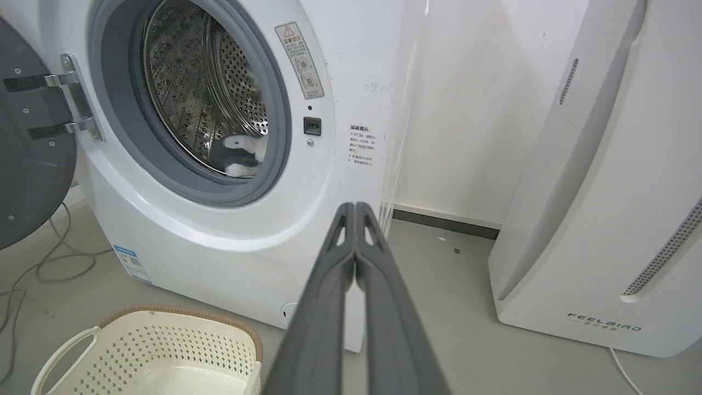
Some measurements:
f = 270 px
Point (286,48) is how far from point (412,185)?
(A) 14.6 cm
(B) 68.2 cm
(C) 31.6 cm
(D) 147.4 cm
(B) 68.2 cm

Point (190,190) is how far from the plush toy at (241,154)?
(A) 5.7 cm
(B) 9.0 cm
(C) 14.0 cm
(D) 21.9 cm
(C) 14.0 cm

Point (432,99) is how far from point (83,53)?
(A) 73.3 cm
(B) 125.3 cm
(A) 73.3 cm

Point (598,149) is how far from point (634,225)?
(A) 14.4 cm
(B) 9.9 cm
(A) 14.4 cm

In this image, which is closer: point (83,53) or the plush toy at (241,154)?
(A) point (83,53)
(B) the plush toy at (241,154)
(A) point (83,53)

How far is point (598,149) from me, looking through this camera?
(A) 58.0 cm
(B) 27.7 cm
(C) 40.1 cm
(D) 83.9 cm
(C) 40.1 cm

